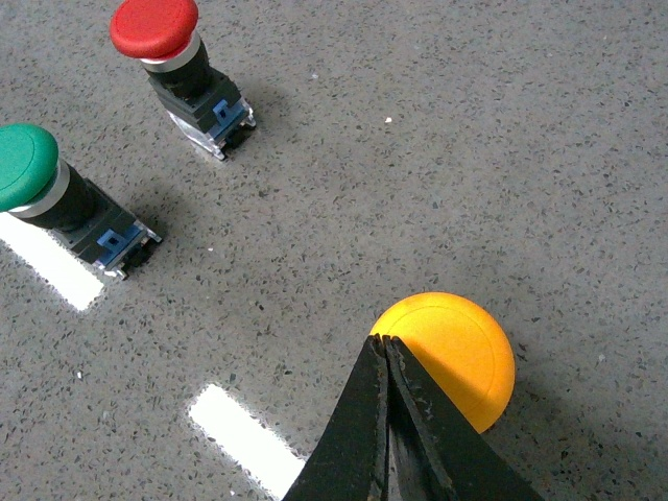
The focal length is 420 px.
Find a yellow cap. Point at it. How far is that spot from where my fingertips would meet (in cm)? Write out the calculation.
Where the fingertips would meet: at (367, 348), depth ≈ 10.0 cm
Yellow cap: at (451, 334), depth ≈ 10.9 cm
Ahead = object depth - fingertip depth = 10.9 - 10.0 = 0.9 cm
Right of the fingertips ≈ 2.3 cm
Down from the fingertips ≈ -0.2 cm
Total distance = √(ahead² + right² + down²) = √(0.9² + 2.3² + (-0.2)²) = 2.5 cm
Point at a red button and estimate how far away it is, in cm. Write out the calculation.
Pixel: (147, 28)
Opposite edges: (110, 29), (193, 29)
Size in the image = 193 - 110 = 83 px
Actual size ≈ 3.5 cm
Distance = focal length · actual size / size in the image = 420 · 3.5 / 83 = 17.7 cm
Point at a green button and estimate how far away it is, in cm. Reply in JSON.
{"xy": [28, 148], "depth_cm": 15.4}
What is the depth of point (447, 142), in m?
0.220
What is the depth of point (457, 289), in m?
0.191
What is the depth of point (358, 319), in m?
0.192
